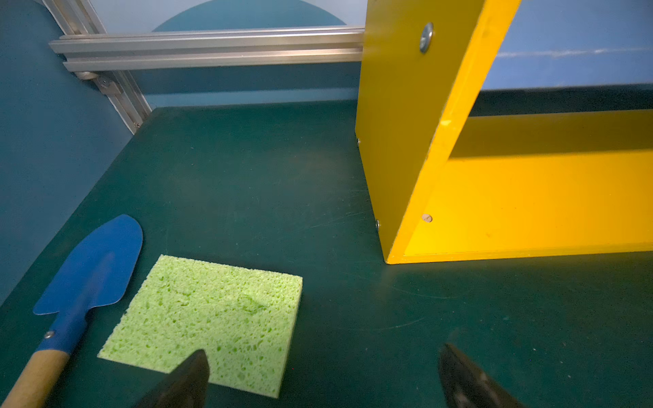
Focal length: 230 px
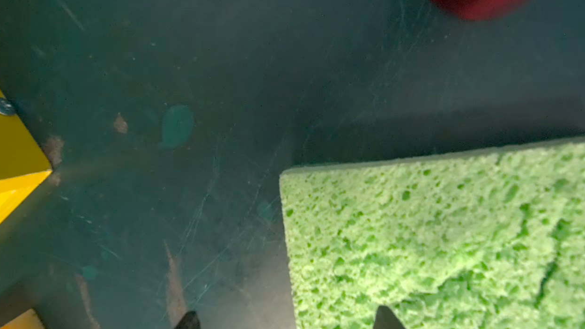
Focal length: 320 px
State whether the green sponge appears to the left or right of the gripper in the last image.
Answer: right
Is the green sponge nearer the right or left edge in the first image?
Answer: left
